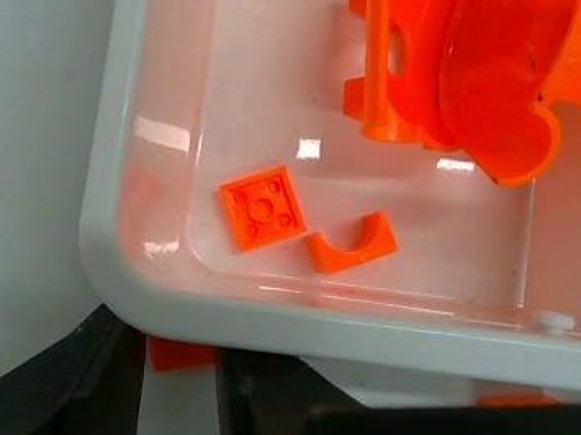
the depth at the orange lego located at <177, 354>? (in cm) About 14.8 centimeters.
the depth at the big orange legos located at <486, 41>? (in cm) About 13.3 centimeters.
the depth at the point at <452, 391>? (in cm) About 15.6 centimeters.
